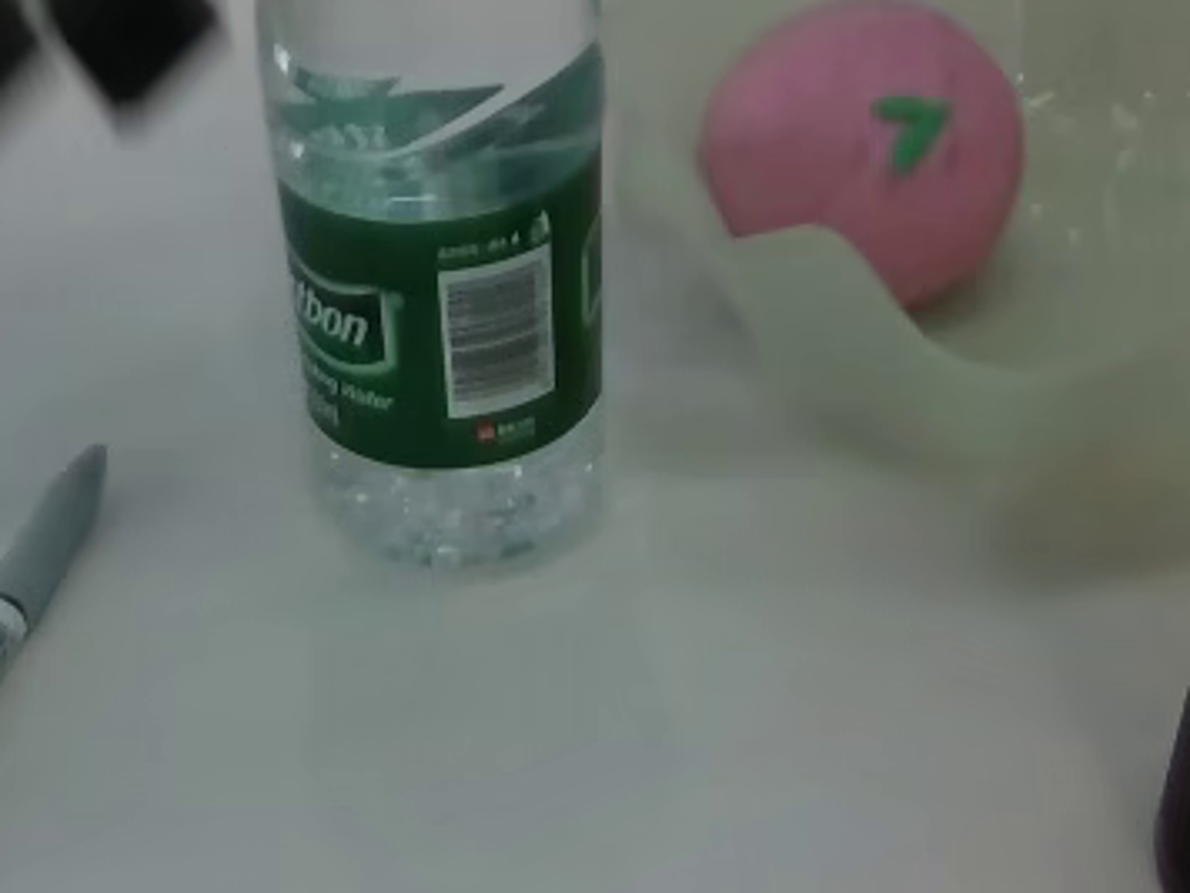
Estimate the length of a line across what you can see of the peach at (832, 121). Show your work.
True size: about 6.5 cm
Edge pixels: (726, 76), (1015, 199)
Size in pixels = sqrt((1015 - 726)^2 + (199 - 76)^2) = 314 px
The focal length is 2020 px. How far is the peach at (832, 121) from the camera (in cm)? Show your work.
Distance from the camera = focal length * true size / size in pixels = 2020 * 6.5 / 314 = 41.8 cm
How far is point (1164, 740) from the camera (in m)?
0.354
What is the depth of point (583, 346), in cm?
37.8
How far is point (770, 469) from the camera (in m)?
0.420
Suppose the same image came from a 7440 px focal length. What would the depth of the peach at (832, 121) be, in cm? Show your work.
Distance from the camera = focal length * true size / size in pixels = 7440 * 6.5 / 314 = 154.0 cm
